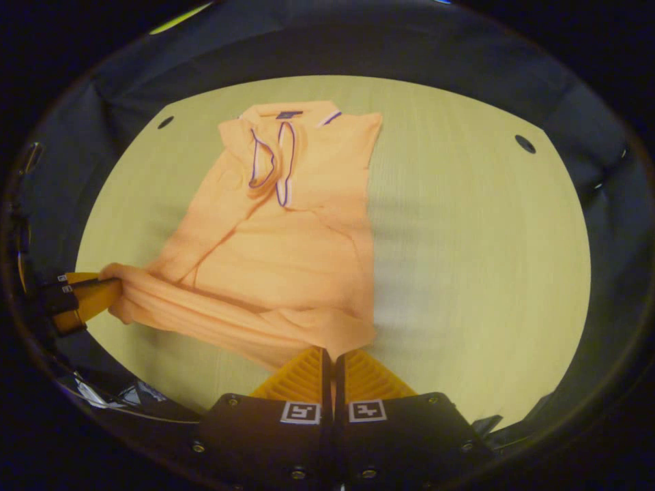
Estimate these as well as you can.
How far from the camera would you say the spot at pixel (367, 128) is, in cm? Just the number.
26.7
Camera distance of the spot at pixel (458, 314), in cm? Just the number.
18.3
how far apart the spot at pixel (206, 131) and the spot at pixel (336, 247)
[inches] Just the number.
15.1
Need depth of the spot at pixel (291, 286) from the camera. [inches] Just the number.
8.3
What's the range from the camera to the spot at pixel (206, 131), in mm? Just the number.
332
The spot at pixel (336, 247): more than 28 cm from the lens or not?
No.
